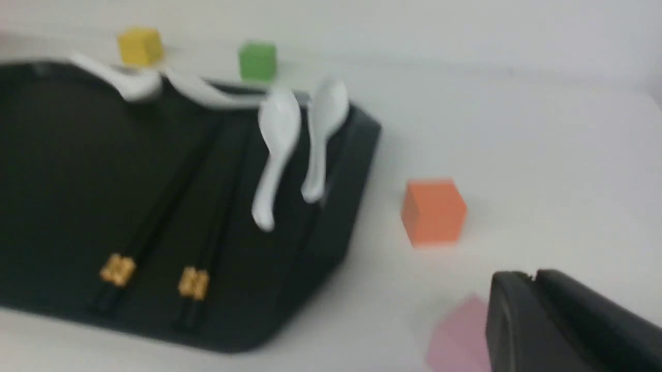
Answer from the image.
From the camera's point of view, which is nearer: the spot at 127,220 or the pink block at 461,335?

The pink block at 461,335

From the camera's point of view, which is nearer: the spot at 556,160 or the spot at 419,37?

The spot at 556,160

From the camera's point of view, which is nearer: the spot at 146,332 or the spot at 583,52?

The spot at 146,332

